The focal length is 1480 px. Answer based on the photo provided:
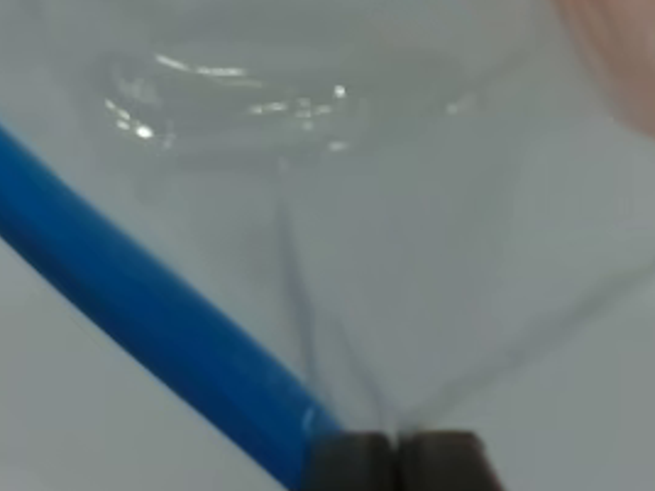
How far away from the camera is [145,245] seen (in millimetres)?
279

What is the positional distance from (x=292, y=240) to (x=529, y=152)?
4.6 cm

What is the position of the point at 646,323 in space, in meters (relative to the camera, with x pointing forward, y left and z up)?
(0.254, -0.054, -0.013)

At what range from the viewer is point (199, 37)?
27.5 cm

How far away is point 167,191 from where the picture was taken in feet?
0.916

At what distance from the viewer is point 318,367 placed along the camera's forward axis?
10.50 inches

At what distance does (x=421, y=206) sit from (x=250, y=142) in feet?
0.113

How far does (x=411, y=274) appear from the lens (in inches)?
10.42

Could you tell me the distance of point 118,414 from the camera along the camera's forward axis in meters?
0.282

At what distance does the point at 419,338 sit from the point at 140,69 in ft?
0.238

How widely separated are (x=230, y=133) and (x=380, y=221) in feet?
0.107

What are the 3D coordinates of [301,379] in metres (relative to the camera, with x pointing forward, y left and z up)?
(0.267, 0.005, -0.024)

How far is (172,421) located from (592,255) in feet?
0.274

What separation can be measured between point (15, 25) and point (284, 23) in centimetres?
5.6

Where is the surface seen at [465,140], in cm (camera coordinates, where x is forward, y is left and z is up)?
(26.4, -2.5, 1.9)

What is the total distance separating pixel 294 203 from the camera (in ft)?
0.895

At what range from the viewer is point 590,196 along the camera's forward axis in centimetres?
25.7

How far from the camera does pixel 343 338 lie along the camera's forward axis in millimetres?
267
